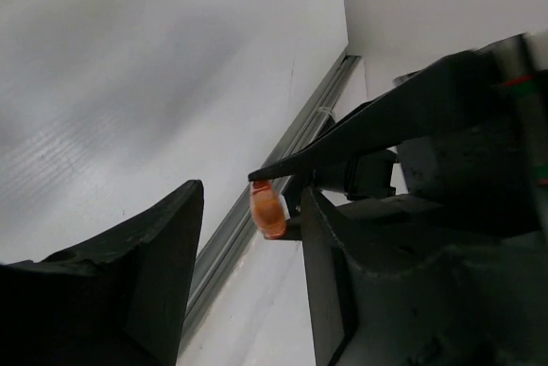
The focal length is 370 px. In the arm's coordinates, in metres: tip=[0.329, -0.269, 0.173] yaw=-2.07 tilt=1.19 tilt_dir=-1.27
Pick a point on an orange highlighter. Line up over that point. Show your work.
Orange highlighter: at (266, 211)
Where the gripper would land: (249, 190)
Gap right in the image ≈ 0.021 m
Gap up in the image ≈ -0.016 m
Image right, in the arm's axes = (cos(yaw), sin(yaw)) = (cos(-2.07), sin(-2.07)) = (-0.479, -0.878)
Image up, in the arm's axes = (-sin(yaw), cos(yaw)) = (0.878, -0.479)
Move = gap right * image right + gap up * image up = 0.021 * (-0.479, -0.878) + (-0.016) * (0.878, -0.479) = (-0.024, -0.011) m
Target = tip + move = (0.329, -0.269) + (-0.024, -0.011) = (0.305, -0.280) m
Distance to move = sqrt((-0.024)^2 + (-0.011)^2) = 0.026 m
Lined up before the move (within 0.02 m)? 0.026 >= 0.02, so no
